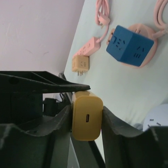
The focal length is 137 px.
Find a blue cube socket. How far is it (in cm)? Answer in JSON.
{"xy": [130, 45], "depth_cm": 25.9}
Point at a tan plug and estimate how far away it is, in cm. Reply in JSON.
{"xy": [81, 65], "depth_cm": 54.5}
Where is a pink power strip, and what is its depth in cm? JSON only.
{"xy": [90, 47], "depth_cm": 51.1}
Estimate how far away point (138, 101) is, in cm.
32.4
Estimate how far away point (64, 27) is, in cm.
79.6
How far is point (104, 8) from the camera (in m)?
0.434
